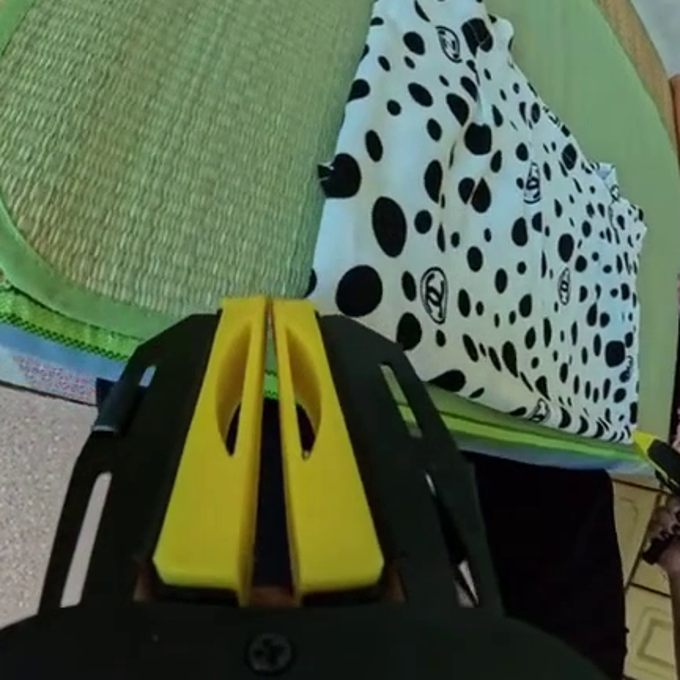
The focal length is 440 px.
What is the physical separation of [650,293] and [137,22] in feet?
4.148

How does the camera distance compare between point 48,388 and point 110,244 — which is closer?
point 110,244

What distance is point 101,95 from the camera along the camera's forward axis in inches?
9.71

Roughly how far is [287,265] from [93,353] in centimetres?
16.3

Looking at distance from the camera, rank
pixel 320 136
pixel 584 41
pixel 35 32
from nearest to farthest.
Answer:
pixel 35 32 → pixel 320 136 → pixel 584 41

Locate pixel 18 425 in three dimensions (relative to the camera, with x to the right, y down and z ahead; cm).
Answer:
(-77.3, 22.1, 88.0)

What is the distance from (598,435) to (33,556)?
4.453 ft

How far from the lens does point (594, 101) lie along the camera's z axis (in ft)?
2.586

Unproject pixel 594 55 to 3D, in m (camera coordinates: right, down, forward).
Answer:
(0.614, -0.632, 0.814)

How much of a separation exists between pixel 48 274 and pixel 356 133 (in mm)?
272

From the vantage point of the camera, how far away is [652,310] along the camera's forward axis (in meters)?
1.053

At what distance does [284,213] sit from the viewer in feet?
1.137

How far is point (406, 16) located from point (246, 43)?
8.46 inches

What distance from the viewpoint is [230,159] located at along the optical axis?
316mm

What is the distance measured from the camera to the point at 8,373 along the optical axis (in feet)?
2.758

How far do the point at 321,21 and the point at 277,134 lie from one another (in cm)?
14.7

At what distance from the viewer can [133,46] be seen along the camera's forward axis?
10.11 inches

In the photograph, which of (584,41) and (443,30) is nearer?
(443,30)

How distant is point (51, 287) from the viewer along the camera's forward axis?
238mm

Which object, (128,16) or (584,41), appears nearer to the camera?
(128,16)

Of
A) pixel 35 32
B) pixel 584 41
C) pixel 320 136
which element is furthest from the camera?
pixel 584 41

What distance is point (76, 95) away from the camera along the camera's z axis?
9.25 inches

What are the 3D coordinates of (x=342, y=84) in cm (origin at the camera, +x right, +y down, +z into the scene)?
(0.9, -24.3, 38.3)
